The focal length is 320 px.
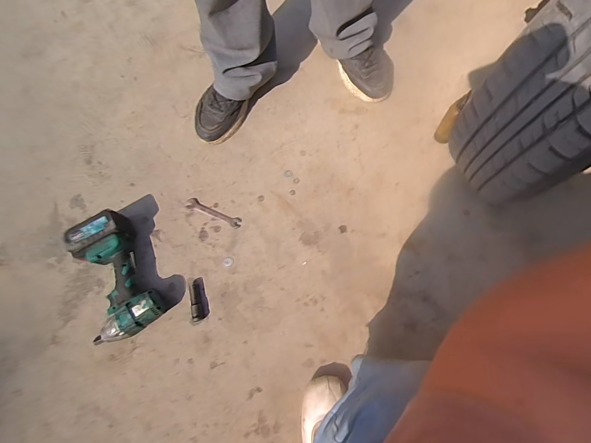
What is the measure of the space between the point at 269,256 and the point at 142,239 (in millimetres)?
270

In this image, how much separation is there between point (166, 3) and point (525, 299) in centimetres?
106.3

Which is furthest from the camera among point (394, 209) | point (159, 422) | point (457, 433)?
point (394, 209)

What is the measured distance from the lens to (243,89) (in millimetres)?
724

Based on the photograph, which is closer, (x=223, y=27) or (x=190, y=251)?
(x=223, y=27)

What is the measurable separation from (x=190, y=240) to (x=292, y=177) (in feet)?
0.864

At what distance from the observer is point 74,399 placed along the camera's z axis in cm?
61.4

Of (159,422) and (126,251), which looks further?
(126,251)

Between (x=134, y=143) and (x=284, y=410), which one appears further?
(x=134, y=143)

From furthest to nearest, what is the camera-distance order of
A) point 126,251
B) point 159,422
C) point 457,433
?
1. point 126,251
2. point 159,422
3. point 457,433

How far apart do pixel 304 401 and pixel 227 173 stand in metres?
0.490

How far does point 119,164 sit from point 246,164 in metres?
0.286

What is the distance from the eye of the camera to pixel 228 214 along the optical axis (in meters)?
0.705

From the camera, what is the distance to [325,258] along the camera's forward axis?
0.681m

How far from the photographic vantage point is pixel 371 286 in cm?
66.2

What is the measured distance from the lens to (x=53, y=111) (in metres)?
0.750

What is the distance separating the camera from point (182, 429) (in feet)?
1.871

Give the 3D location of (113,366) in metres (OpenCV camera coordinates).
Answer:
(-0.332, 0.264, 0.588)

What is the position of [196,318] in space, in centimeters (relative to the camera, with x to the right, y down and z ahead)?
(-19.3, 19.0, 63.1)

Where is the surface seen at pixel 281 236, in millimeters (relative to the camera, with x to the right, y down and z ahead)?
(-29, 32, 693)

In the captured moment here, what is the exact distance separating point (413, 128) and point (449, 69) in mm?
208

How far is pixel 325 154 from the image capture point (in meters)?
0.762

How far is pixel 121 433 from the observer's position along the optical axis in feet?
1.862
